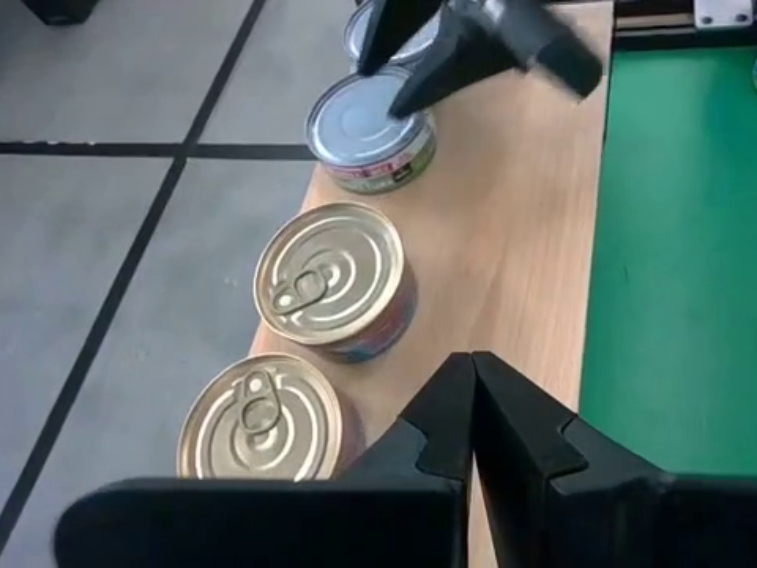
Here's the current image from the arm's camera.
Query: From where this photo was taken, how far away is the gold-lidded tin at column 333, row 275? (Unit: millimetres) Leave out the unit.
Result: 269
Query: Looking at this photo, what's the depth of the silver-lidded tin at column 374, row 150? (Unit: millimetres) Leave out the unit.
Result: 306
Query: How wide should I open the fingers to get around the gold-lidded tin at column 333, row 275? (Unit: millimetres) Leave out the unit.
Result: 89
